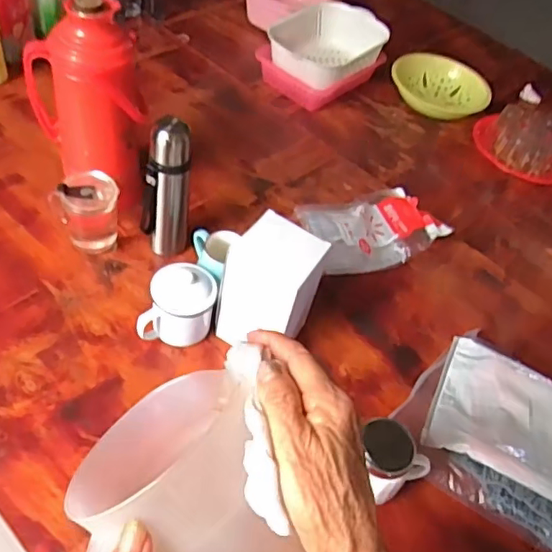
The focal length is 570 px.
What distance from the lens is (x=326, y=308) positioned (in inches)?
37.93

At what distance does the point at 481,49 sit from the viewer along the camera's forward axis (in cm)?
173.7

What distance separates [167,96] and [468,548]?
1.079 m

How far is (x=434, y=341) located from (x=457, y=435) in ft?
0.664

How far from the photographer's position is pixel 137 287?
3.085ft

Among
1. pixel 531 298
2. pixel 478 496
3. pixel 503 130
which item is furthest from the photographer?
pixel 503 130

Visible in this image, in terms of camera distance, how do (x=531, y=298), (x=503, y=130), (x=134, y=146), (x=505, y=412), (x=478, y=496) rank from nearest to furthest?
(x=478, y=496), (x=505, y=412), (x=134, y=146), (x=531, y=298), (x=503, y=130)

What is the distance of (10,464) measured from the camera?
2.407ft

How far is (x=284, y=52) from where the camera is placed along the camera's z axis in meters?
1.346

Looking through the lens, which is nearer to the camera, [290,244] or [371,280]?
[290,244]

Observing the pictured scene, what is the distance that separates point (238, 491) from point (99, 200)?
2.313ft

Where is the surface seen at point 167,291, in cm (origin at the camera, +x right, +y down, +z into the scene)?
(-15.6, 2.2, 82.0)

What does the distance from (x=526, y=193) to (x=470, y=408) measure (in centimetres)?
61.1

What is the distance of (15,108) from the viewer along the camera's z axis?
117.5 cm

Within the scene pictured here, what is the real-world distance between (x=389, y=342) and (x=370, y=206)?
0.292 meters

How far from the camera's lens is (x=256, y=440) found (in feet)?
1.020

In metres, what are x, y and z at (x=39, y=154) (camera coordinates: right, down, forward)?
(-0.453, -0.233, 1.096)

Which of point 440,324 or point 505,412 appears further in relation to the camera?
point 440,324

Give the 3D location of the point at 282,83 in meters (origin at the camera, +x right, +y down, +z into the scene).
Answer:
(0.016, -0.457, 1.363)

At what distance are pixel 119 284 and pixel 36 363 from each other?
0.181m

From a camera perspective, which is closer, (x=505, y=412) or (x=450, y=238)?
(x=505, y=412)

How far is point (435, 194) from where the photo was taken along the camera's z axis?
1233 mm

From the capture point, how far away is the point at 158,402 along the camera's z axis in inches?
16.18
